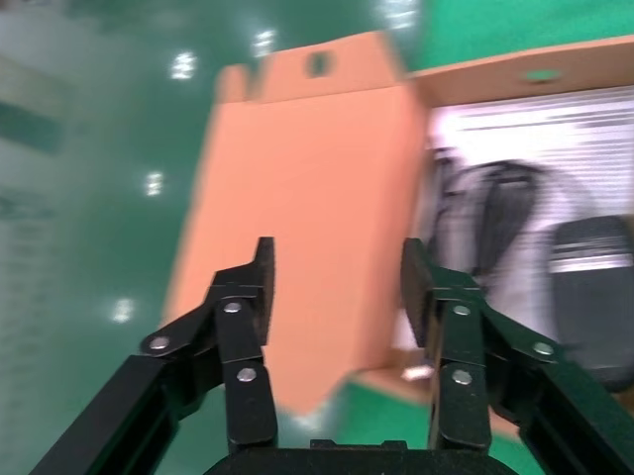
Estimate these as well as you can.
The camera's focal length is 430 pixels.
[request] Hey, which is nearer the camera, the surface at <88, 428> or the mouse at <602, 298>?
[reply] the surface at <88, 428>
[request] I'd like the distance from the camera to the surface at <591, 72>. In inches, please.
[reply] ~11.2 inches
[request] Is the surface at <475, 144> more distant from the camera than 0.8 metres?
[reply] nope
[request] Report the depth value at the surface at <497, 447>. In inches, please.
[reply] ~11.2 inches
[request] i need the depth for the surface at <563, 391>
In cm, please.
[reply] ~9.1 centimetres
